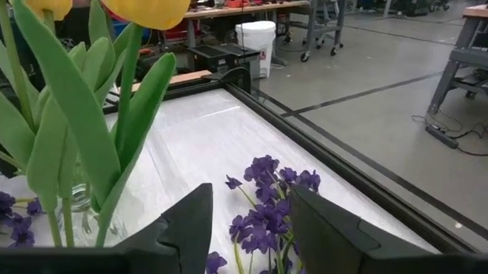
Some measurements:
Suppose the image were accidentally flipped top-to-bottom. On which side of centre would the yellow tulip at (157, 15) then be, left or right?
left
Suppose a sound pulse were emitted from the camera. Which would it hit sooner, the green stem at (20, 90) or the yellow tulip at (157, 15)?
the yellow tulip
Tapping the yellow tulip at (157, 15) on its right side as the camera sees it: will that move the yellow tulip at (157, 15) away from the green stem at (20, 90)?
no
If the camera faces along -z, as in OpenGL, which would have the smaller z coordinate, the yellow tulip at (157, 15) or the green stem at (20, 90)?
the green stem
